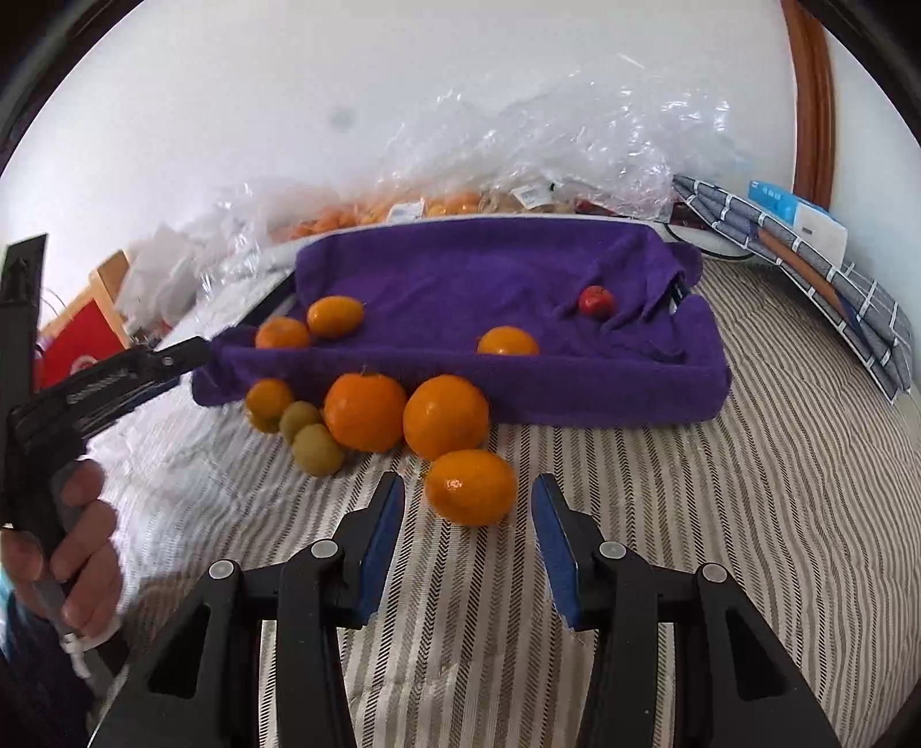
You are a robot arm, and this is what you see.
Width of the small orange at (471, 487) please. I need it in cm. -> Approximately 3.6 cm
The red fruit at (596, 302) and the small orange at (471, 487): distance in cm? -> Approximately 15.1 cm
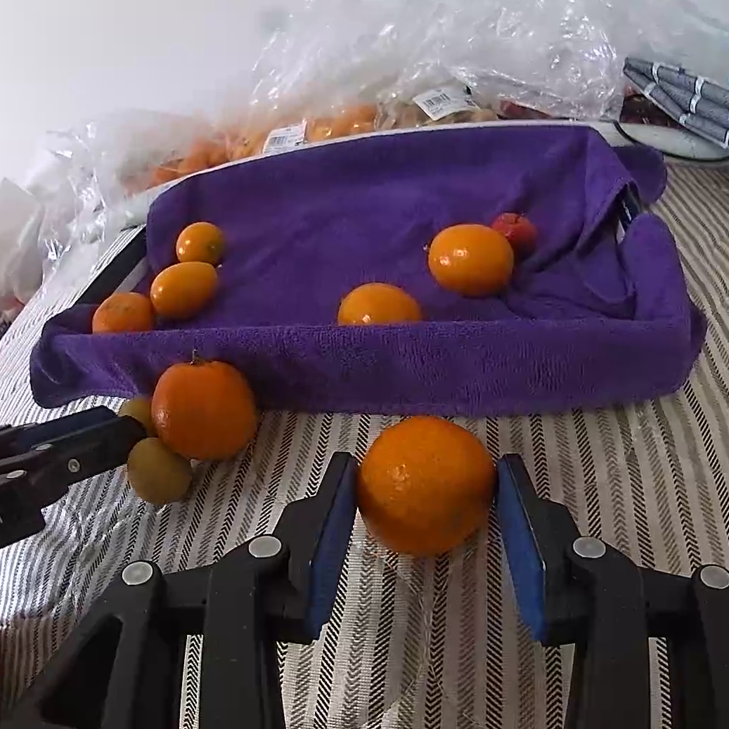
Width of the large orange at (427, 477) please. I need it in cm. -> Approximately 3.7 cm
The purple towel at (595, 322) and the large orange at (427, 477): distance in cm? -> Approximately 6.9 cm
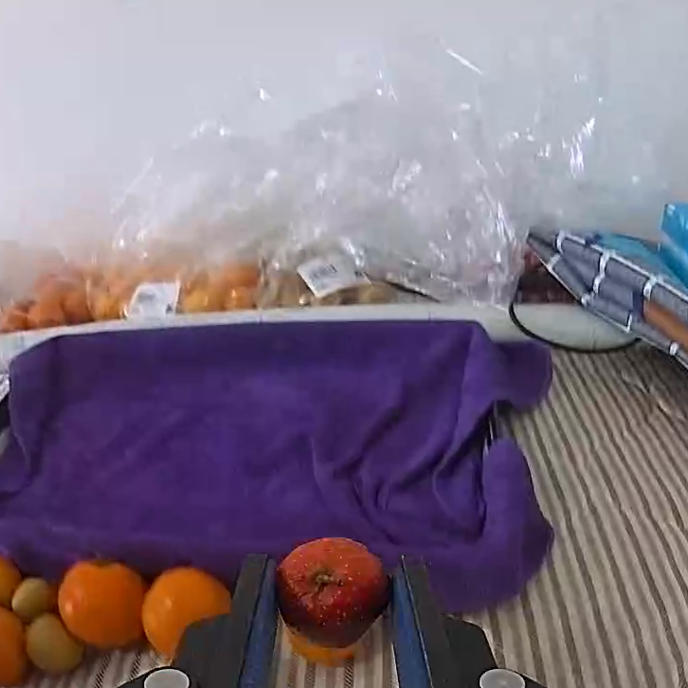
Width of the small red fruit at (330, 581) please. I need it in cm. -> Approximately 2.2 cm
The purple towel at (204, 448) and the small red fruit at (330, 581): distance in cm? -> Approximately 25.4 cm
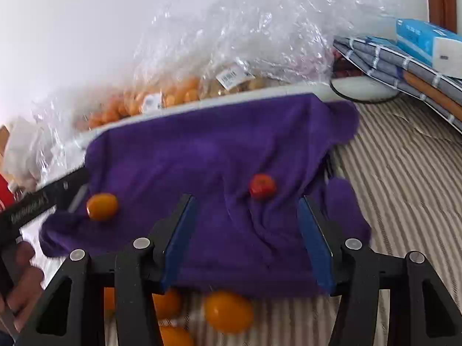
Width of the red fruit at (263, 187) please. I need it in cm. -> Approximately 2.3 cm
The small orange at (228, 312) and the red fruit at (263, 187): distance in cm? -> Approximately 10.6 cm
